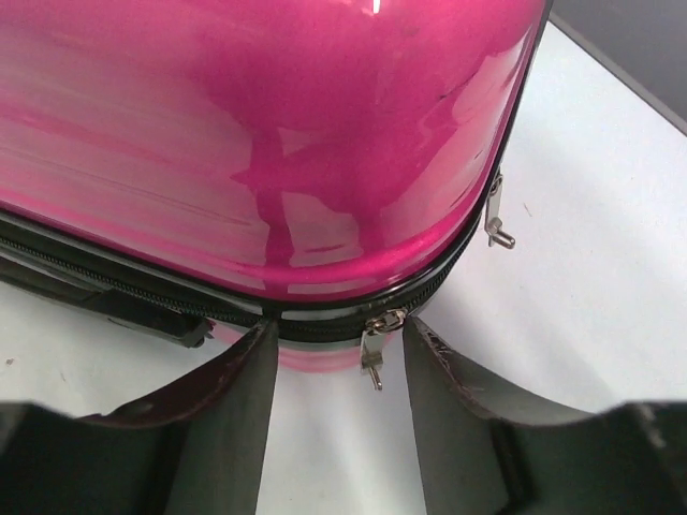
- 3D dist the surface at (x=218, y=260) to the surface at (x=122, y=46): 2.6 inches
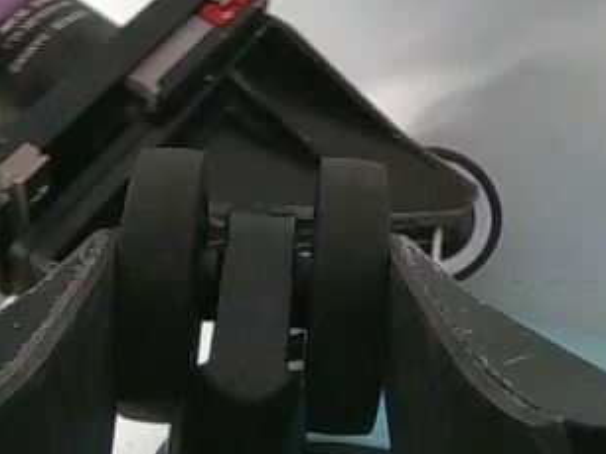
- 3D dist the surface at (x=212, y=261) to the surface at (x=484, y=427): 2.6 inches
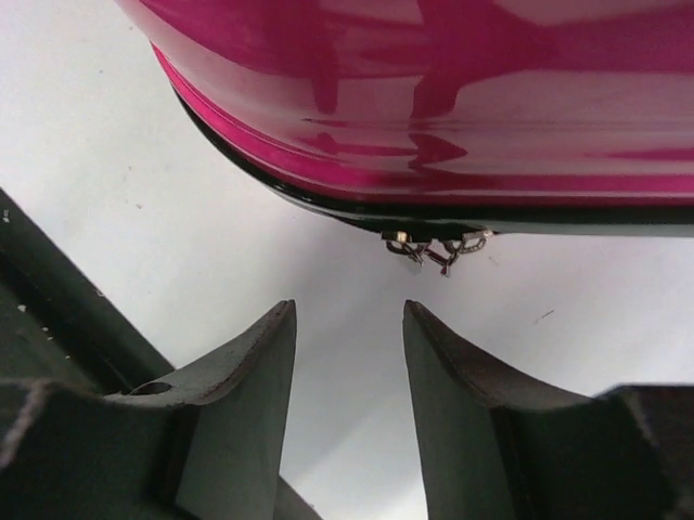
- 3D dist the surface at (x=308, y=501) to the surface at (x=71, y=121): 11.3 inches
